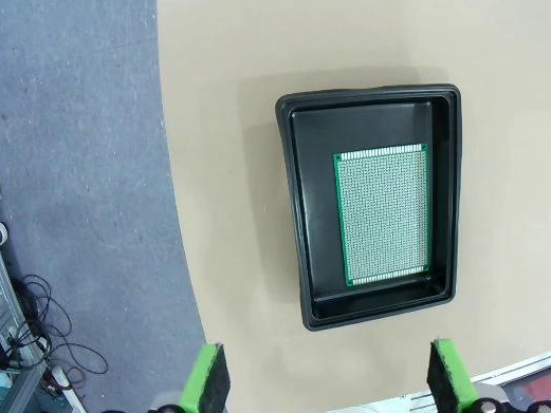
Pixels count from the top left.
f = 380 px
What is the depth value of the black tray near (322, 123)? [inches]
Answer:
About 11.1 in from the camera.
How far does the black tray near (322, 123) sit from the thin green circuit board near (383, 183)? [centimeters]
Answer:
It's about 7.2 cm.
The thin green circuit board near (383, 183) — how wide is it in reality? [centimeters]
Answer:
Around 8.0 cm, I'd say.
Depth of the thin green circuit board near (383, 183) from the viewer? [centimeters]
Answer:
Estimated at 31.0 cm.
